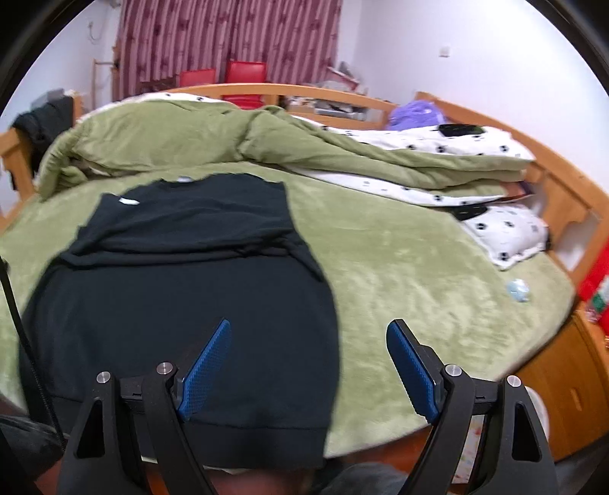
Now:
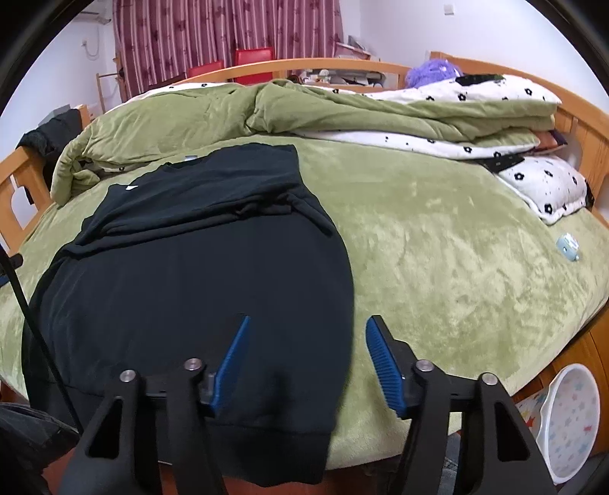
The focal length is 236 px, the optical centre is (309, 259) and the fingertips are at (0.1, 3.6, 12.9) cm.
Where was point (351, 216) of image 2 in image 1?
[334, 262]
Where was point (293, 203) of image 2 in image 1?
[288, 248]
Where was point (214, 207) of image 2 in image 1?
[218, 244]
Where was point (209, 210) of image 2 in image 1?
[212, 245]
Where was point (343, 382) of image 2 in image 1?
[334, 393]
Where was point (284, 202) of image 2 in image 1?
[281, 246]
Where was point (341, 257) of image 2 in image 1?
[328, 300]
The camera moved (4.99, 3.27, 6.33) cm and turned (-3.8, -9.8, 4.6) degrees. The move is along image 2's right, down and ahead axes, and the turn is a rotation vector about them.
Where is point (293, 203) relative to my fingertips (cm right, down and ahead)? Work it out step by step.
Match in image 1: (288, 248)
Lens distortion: small
Without the rotation = (288, 248) rotated by (3.8, 9.8, -4.6) degrees = (327, 232)
Shift in x = 327 − 293 = 34 px
Pixels from centre = 327 − 309 = 18 px
Depth = (focal length × move right − pixels from centre × move ahead) / shift = (236 × 4.99 − 18 × 6.33) / 34 = (1177.64 − 113.94) / 34 = 1063.7 / 34 = 31.3 cm
Right of the camera ≈ -2.2 cm
Down from the camera ≈ -7.7 cm
From the fingertips = (right, down, depth) − fingertips = (-2.2, -7.7, 31.3) − (0.1, 3.6, 12.9) = (-2.3, -11.3, 18.4) cm
Would closing now pinch that exact spot? no
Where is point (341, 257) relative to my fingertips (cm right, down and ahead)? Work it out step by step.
Match in image 1: (328, 300)
Lens distortion: small
Without the rotation = (328, 300) rotated by (3.8, 9.8, -4.6) degrees = (372, 282)
Shift in x = 372 − 341 = 31 px
Pixels from centre = 372 − 309 = 63 px
Depth = (focal length × move right − pixels from centre × move ahead) / shift = (236 × 4.99 − 63 × 6.33) / 31 = (1177.64 − 398.79) / 31 = 778.85 / 31 = 25.1 cm
Right of the camera = (x − centre x) × depth / focal length = (341 − 309) × 25.1 / 236 = 3.4 cm
Down from the camera = (y − centre y) × depth / focal length = (257 − 259) × 25.1 / 236 = -0.2 cm
From the fingertips = (right, down, depth) − fingertips = (3.4, -0.2, 25.1) − (0.1, 3.6, 12.9) = (3.3, -3.8, 12.2) cm
Would closing now pinch that exact spot? no
